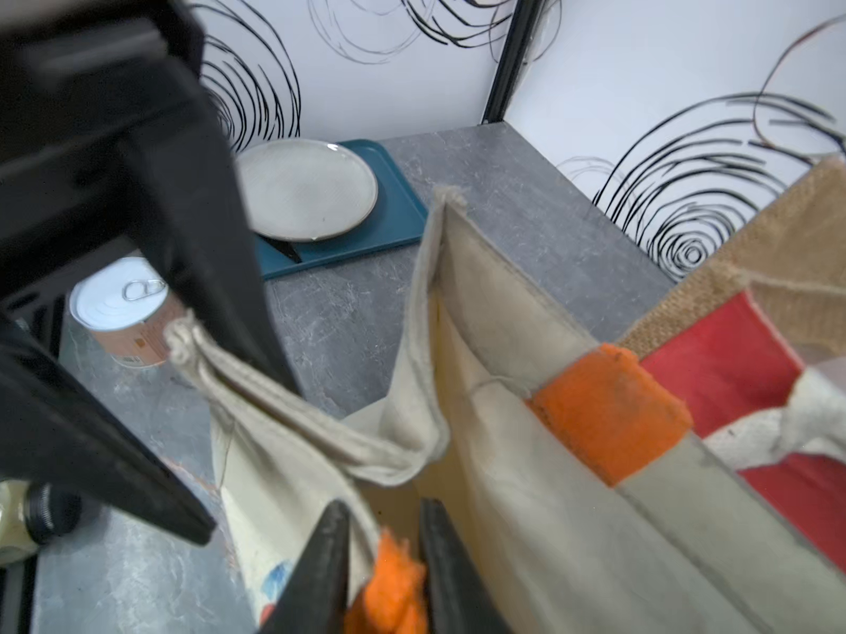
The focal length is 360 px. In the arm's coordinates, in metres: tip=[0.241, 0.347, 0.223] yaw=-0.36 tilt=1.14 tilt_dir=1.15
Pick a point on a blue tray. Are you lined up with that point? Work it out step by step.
Blue tray: pixel (392, 225)
Spot straight below the gripper: (349, 582)
Error right in the image ≈ 0.031 m
Error up in the image ≈ 0.366 m
Image right, in the arm's axes = (cos(yaw), sin(yaw)) = (cos(-0.36), sin(-0.36)) = (0.936, -0.352)
Image up, in the arm's axes = (-sin(yaw), cos(yaw)) = (0.352, 0.936)
Move = error right · image right + error up · image up = 0.031 · (0.936, -0.352) + 0.366 · (0.352, 0.936) = (0.158, 0.332) m
Goal = tip + move = (0.241, 0.347) + (0.158, 0.332) = (0.399, 0.679) m
Length of the move = √(0.158² + 0.332²) = 0.368 m
Lined up (within 0.02 m)? 0.368 ≥ 0.02, so no
